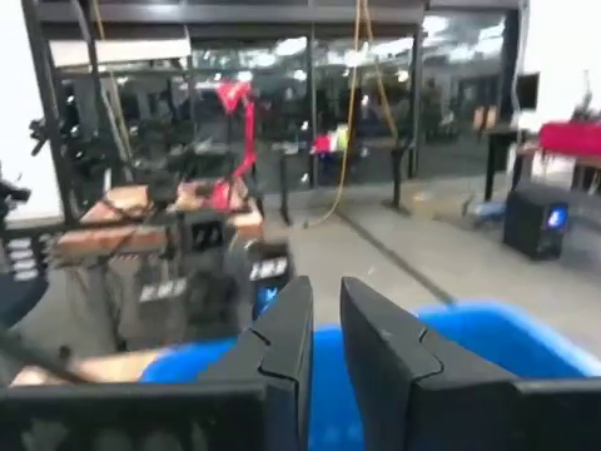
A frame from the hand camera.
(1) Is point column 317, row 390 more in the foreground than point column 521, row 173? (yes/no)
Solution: yes
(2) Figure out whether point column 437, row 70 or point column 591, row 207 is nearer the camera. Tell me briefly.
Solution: Point column 591, row 207 is nearer the lens.
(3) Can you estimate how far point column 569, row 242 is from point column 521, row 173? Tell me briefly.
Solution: Around 78 centimetres, point to point.
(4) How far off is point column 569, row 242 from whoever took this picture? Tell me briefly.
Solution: 341 centimetres from the camera.
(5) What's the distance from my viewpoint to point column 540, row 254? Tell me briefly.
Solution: 330 centimetres.
